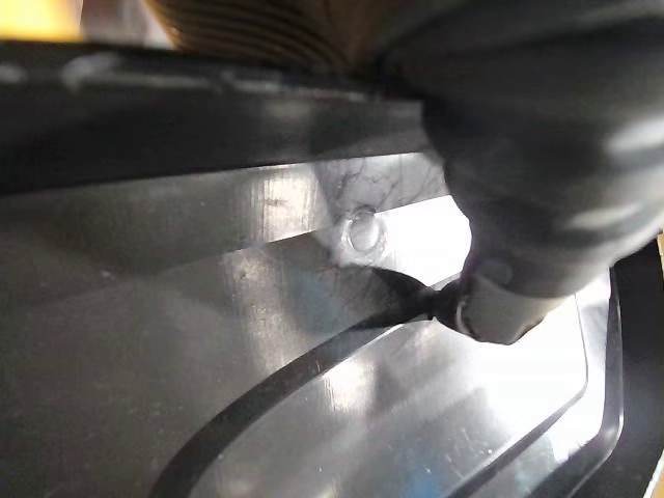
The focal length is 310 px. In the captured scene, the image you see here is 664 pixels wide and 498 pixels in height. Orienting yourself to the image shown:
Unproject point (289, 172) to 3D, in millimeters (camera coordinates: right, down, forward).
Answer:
(-12, -21, 75)

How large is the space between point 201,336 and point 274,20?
7.1 cm

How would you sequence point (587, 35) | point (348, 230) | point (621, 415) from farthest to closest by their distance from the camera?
point (621, 415) > point (348, 230) > point (587, 35)

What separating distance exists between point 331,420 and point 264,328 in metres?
0.04

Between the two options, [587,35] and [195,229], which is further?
[195,229]

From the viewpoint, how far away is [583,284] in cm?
7.0

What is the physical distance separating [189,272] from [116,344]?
0.067 feet

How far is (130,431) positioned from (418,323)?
0.08 meters

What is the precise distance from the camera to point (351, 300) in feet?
0.31

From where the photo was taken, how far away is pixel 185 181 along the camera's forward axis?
0.06m

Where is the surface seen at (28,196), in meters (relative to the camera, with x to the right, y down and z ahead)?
(-0.048, -0.010, 0.048)

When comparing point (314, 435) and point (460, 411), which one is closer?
point (314, 435)

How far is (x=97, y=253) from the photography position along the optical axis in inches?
2.48

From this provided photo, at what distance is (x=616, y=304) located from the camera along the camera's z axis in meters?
0.18

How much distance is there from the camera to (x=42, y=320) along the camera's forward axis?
6.0cm

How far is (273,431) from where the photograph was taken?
3.34 inches

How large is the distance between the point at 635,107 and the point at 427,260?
0.06 meters

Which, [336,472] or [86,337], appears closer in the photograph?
[86,337]

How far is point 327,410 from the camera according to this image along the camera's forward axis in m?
0.09

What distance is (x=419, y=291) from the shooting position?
0.339 ft

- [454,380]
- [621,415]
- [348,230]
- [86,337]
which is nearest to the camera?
[86,337]

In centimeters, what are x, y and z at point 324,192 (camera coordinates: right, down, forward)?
(-0.4, -1.8, 8.3)

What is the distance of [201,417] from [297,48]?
0.09m
